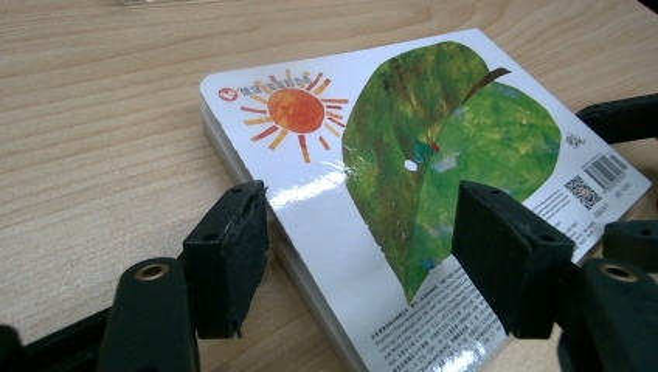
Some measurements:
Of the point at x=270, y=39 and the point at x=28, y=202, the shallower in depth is the point at x=28, y=202.
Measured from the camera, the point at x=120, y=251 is 10.3 centimeters away.
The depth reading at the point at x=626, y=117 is 17.9 centimeters.
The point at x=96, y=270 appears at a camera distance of 9.9 centimeters.
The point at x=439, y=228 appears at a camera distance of 10.9 centimeters.
